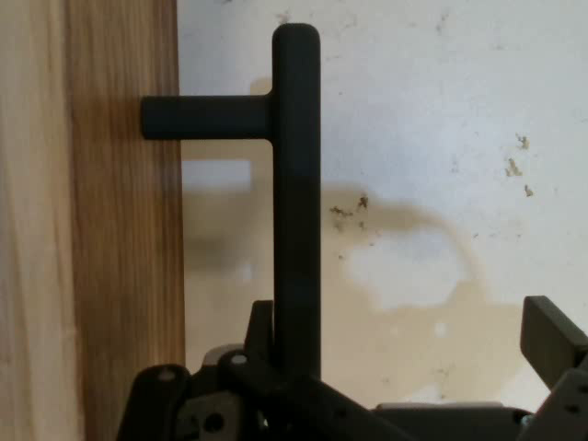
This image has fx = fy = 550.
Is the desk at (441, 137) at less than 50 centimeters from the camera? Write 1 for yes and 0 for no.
1

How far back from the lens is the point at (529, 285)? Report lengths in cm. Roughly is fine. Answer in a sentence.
Relative to the camera, the point at (529, 285) sits at a depth of 24 centimeters.

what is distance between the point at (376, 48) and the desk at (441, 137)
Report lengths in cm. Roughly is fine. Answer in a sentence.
Measured point to point, the point at (376, 48) and the desk at (441, 137) are 5 centimeters apart.

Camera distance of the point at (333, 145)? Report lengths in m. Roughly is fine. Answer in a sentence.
The point at (333, 145) appears at a camera distance of 0.24 meters.

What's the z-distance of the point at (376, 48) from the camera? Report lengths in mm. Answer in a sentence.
From the viewpoint of this photo, the point at (376, 48) is 236 millimeters away.

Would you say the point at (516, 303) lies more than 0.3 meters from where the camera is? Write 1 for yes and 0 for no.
0

